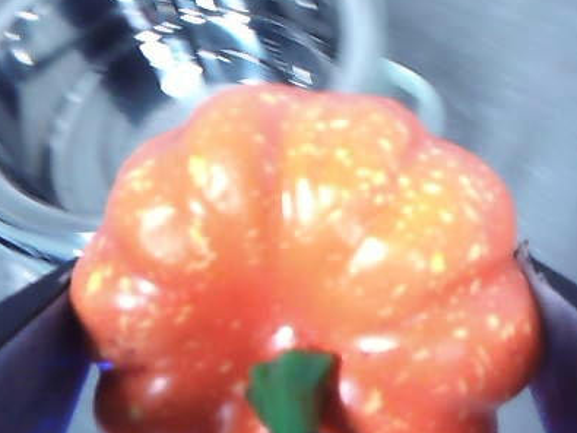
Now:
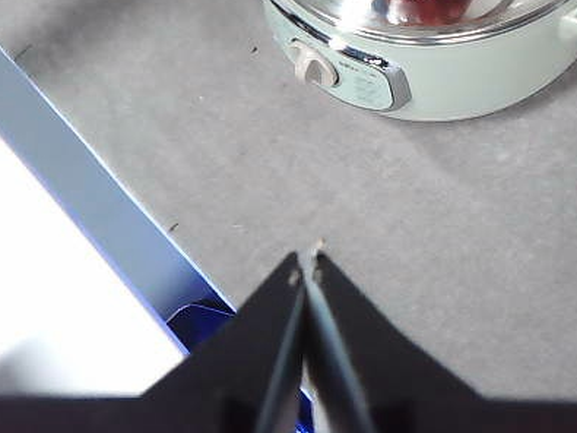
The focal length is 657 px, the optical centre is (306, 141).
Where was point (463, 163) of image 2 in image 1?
hidden
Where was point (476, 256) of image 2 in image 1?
out of view
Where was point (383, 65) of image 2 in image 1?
hidden
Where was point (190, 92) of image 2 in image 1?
out of view
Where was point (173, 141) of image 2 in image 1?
out of view
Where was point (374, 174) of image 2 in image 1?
hidden
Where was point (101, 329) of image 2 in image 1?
out of view
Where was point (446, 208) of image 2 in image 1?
out of view
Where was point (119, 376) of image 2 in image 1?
out of view
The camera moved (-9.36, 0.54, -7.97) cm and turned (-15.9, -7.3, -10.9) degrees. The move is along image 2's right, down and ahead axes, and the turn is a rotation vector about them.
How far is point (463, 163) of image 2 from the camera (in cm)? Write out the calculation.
In image 1: hidden, so can't triangulate
Depth by eye ≈ 47.7 cm
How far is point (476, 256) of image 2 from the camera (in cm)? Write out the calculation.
In image 1: out of view, so can't triangulate
Depth by eye ≈ 45.3 cm
